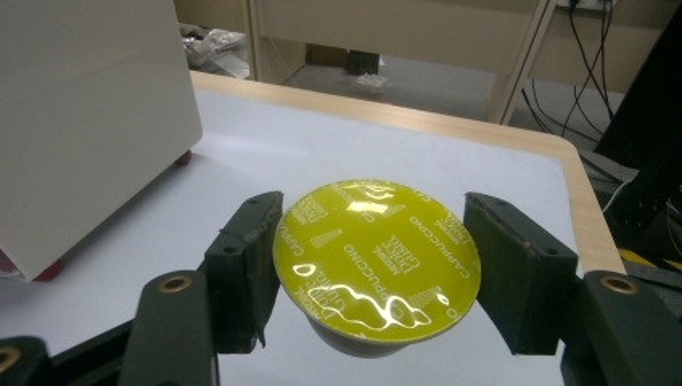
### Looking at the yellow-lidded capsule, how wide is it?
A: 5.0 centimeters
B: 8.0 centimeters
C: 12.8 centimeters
A

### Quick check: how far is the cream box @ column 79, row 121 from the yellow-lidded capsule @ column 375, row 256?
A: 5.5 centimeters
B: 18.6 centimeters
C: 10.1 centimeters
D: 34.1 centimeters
B

